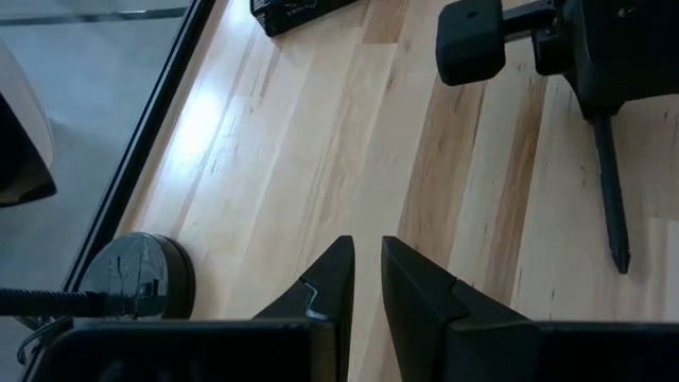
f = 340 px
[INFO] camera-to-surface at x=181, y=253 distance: 336 mm
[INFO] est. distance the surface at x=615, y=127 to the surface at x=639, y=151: 22 mm
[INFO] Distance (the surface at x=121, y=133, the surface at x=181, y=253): 1915 mm
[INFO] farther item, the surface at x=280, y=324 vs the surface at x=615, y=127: the surface at x=615, y=127
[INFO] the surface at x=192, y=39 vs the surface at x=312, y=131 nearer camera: the surface at x=312, y=131
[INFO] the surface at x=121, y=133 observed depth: 1881 mm
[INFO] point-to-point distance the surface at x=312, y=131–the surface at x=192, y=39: 241 mm
